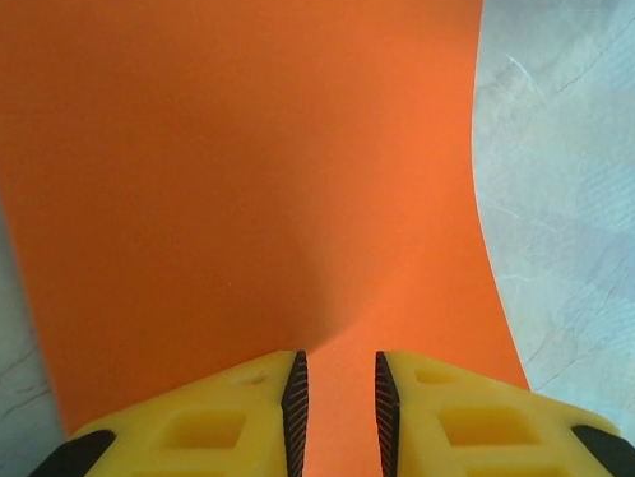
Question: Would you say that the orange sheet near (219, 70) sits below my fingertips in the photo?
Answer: No.

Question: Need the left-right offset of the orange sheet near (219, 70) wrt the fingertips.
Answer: Around 17 mm left.

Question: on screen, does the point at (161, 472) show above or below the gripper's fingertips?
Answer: The point at (161, 472) appears below the gripper's fingertips in the camera image.

